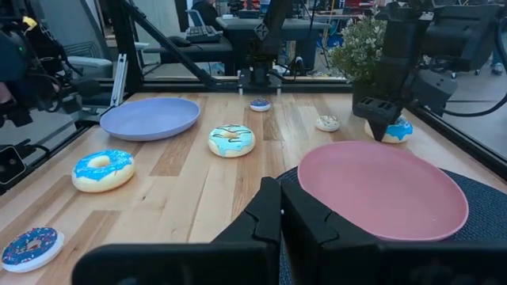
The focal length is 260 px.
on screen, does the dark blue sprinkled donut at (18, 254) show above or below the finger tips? Below.
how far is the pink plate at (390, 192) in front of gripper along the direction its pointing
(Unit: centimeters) 19.6 cm.
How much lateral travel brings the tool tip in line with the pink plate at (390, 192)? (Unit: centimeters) Right by 16.7 cm.
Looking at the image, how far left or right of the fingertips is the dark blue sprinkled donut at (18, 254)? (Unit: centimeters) Left by 23.5 cm.
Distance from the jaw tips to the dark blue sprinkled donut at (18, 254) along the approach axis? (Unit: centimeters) 9.3 cm.
